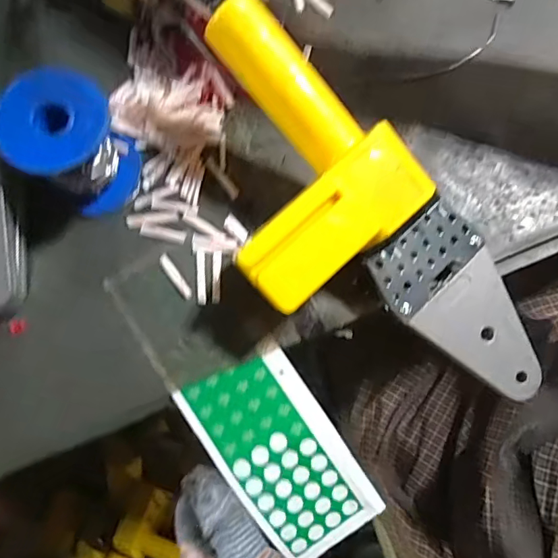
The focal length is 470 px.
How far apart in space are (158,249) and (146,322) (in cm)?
4.8

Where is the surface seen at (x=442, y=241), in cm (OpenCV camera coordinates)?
(9.6, -2.2, 27.8)

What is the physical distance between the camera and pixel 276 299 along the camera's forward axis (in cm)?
24.5

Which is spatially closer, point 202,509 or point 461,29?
point 202,509

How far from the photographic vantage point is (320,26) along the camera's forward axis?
34.8 cm

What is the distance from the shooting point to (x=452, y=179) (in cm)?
31.5

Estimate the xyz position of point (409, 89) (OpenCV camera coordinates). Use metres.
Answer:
(0.091, -0.131, 0.332)

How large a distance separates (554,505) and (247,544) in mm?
206

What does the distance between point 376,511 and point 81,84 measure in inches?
12.21

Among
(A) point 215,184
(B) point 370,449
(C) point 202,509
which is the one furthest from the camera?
(B) point 370,449

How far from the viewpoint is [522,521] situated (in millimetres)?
303

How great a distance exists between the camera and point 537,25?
13.71 inches

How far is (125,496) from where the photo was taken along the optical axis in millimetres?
925

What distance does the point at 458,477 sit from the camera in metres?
0.367

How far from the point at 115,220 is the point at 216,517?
0.191 meters

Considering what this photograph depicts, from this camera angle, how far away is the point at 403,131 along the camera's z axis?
0.326 m

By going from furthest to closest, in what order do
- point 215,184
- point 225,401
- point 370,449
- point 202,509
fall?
point 370,449, point 215,184, point 225,401, point 202,509

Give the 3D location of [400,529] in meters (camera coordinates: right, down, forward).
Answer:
(0.105, 0.217, 0.400)

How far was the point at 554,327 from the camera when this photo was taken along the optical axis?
0.409 metres

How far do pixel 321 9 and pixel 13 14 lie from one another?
0.233 meters

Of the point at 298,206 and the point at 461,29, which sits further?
the point at 461,29

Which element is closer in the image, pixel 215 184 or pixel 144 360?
pixel 144 360

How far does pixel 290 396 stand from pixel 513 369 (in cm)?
14.0
